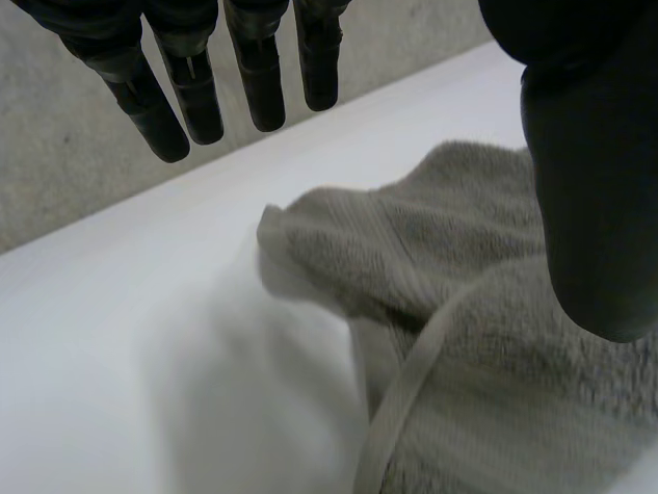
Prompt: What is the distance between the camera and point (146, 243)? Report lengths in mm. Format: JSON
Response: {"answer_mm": 443}

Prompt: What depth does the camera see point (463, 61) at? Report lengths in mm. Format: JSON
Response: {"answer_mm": 798}

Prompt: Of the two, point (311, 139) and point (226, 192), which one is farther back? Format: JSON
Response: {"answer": "point (311, 139)"}

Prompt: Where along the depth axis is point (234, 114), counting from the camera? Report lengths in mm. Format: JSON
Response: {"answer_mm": 631}

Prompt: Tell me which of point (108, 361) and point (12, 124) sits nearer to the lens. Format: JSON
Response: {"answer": "point (108, 361)"}

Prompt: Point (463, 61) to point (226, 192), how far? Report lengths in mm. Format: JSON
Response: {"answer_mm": 568}

